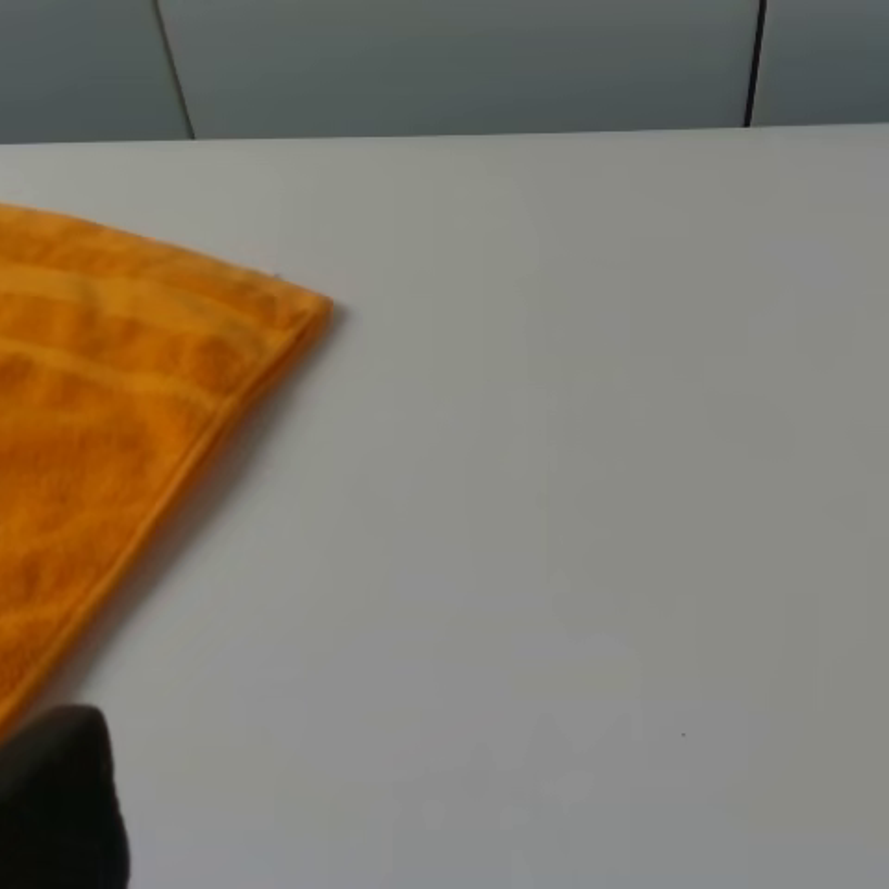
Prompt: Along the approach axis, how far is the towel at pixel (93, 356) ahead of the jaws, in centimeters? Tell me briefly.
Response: Roughly 39.6 centimeters ahead of the tips.

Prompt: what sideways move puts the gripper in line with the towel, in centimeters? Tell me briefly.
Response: Best guess: 18.1 centimeters to the left.

